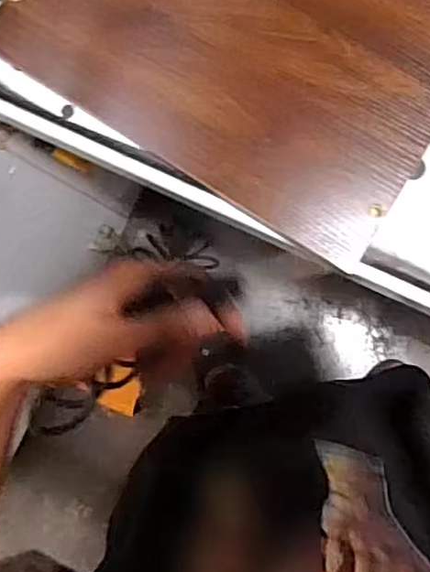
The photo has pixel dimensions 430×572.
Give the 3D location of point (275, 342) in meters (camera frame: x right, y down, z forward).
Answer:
(0.138, 0.126, 1.470)

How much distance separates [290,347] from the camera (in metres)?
1.472

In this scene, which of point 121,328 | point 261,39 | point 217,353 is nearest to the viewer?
point 121,328

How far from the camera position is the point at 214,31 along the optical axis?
522 mm

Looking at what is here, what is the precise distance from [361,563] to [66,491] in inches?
50.12

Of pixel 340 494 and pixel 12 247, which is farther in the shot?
pixel 12 247

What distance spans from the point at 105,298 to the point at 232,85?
0.237 meters

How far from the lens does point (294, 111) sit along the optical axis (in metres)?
0.521

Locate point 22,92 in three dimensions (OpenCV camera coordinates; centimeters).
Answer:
(-16.7, -16.8, 54.3)

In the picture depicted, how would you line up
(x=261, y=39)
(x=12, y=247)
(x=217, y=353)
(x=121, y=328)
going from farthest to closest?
(x=217, y=353), (x=12, y=247), (x=261, y=39), (x=121, y=328)

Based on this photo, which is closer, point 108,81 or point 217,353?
point 108,81

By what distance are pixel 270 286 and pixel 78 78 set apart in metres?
0.965

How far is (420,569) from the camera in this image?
0.353 metres

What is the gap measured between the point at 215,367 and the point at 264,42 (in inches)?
39.13

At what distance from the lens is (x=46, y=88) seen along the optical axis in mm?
543

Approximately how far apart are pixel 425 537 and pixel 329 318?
1072 mm

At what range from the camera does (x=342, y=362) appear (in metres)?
1.473

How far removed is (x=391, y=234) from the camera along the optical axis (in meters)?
0.516

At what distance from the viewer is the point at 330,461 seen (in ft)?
1.462

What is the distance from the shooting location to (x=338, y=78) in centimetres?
51.2

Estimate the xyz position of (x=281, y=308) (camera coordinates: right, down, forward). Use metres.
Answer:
(0.153, 0.050, 1.462)

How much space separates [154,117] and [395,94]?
0.203 m

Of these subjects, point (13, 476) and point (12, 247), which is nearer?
point (12, 247)
